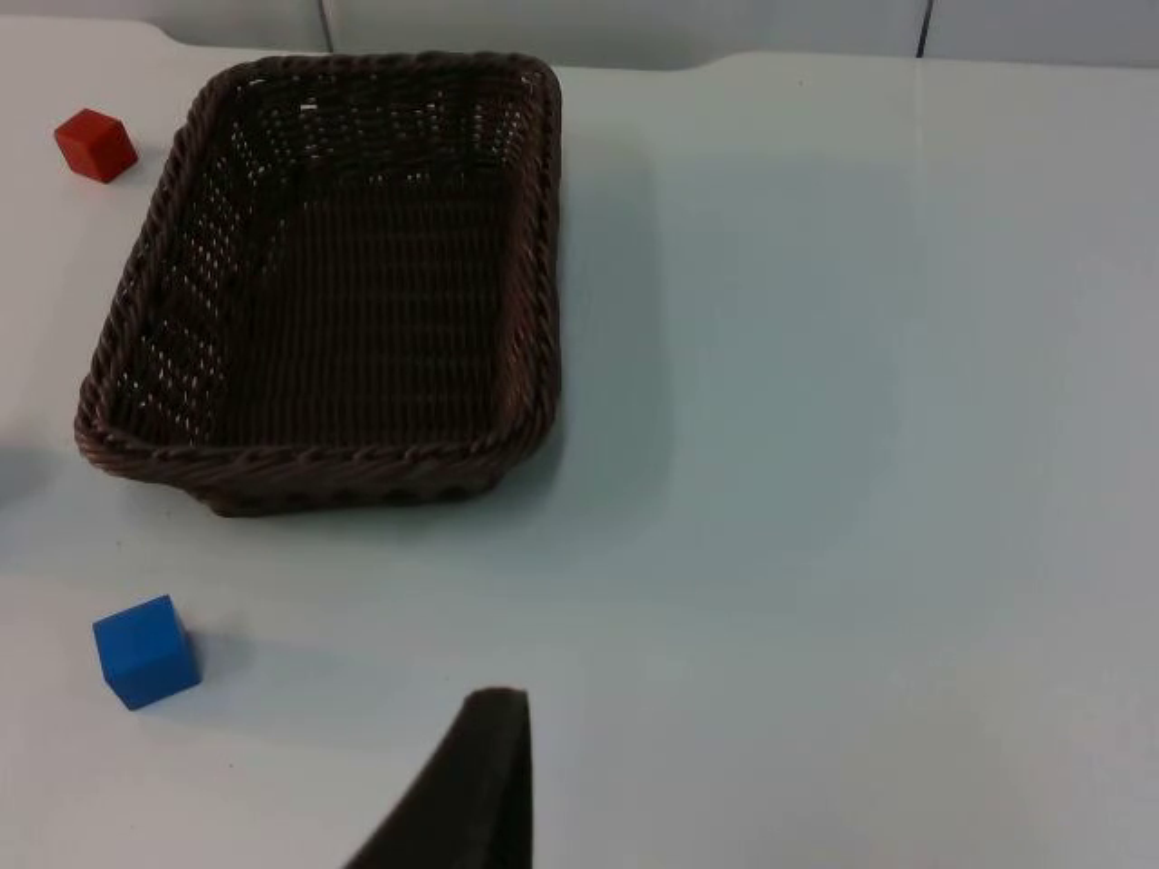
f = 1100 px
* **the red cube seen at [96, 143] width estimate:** 3.9 cm
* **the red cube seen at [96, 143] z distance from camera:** 63.8 cm
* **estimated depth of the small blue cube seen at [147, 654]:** 41.7 cm
